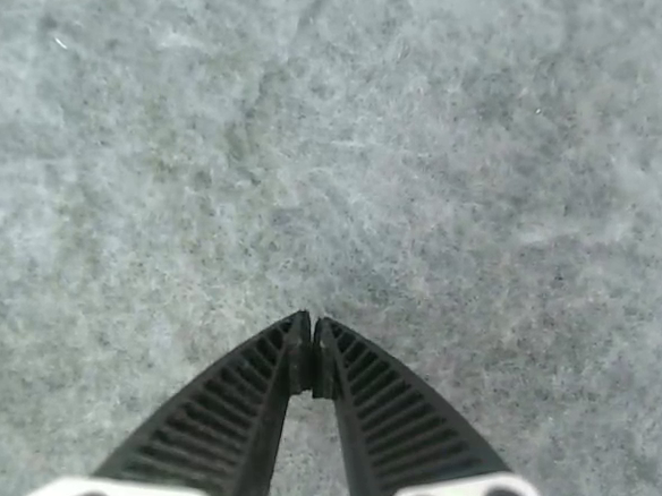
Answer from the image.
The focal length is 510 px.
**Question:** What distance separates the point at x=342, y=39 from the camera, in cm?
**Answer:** 14.9 centimeters.

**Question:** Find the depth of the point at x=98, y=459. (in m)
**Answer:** 0.139 meters.

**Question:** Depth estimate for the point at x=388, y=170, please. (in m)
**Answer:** 0.150 meters.

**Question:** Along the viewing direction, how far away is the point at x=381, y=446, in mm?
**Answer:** 89 millimeters.

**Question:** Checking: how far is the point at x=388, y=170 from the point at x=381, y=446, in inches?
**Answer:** 3.3 inches.

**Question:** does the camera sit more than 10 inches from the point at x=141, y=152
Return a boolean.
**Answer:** False

